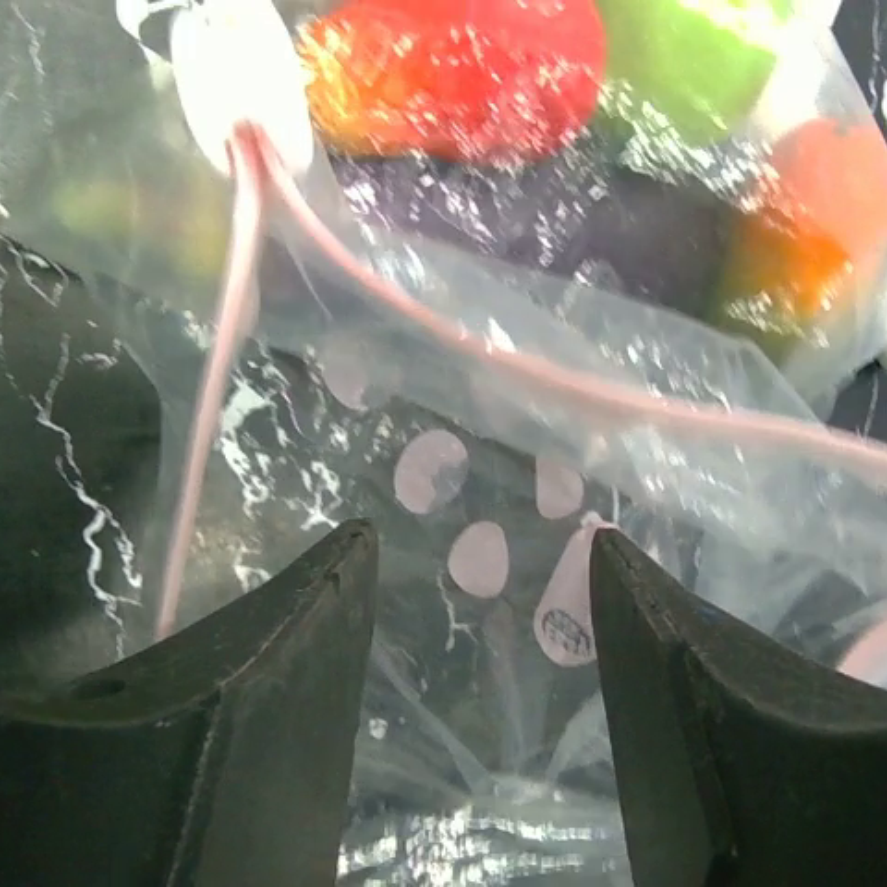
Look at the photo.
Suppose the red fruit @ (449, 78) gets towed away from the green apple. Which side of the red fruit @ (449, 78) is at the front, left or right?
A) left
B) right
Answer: A)
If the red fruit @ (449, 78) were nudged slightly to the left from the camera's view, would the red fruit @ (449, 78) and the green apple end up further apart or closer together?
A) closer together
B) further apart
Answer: B)
